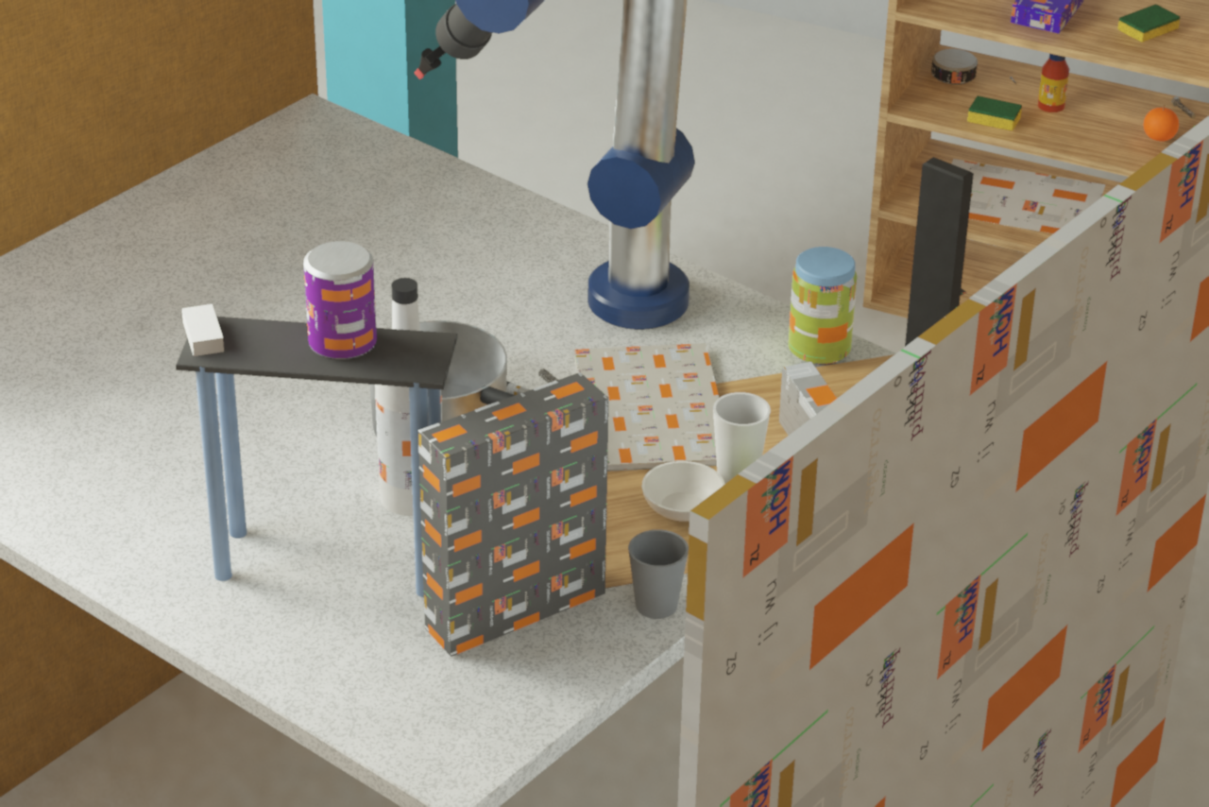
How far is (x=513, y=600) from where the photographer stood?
2.946 metres

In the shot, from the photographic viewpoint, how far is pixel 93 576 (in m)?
3.042

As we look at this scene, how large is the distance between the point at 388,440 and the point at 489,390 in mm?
161

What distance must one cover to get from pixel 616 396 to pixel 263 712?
0.682 m

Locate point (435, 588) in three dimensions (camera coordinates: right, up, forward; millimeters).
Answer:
(-184, -202, 2909)

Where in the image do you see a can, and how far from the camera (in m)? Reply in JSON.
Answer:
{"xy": [340, 300], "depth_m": 2.829}

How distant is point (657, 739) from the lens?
415.4 centimetres

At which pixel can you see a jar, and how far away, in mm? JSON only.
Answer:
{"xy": [823, 305], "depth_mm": 3348}

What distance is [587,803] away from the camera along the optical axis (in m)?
4.035

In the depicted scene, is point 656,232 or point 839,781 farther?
point 656,232

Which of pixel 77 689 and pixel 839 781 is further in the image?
pixel 77 689

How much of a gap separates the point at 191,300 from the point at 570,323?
50.3 centimetres

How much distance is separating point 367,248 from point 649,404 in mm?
533

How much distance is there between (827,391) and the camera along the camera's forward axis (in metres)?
3.213

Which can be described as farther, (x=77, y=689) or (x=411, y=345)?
(x=77, y=689)

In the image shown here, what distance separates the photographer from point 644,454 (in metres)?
3.229

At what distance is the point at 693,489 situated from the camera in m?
3.178

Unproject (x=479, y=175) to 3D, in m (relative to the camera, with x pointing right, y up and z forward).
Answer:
(-0.178, 0.325, 3.783)

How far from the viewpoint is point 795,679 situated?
250.0 centimetres
